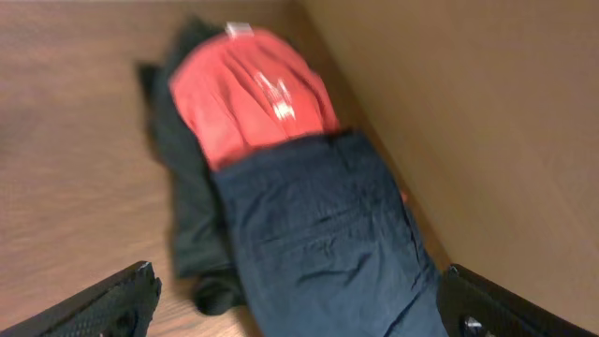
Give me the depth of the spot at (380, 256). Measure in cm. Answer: 36.2
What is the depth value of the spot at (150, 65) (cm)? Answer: 38.7
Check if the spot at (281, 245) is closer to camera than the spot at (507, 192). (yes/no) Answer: yes
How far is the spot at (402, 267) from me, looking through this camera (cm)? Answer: 37.8
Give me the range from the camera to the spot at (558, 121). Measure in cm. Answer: 32.7
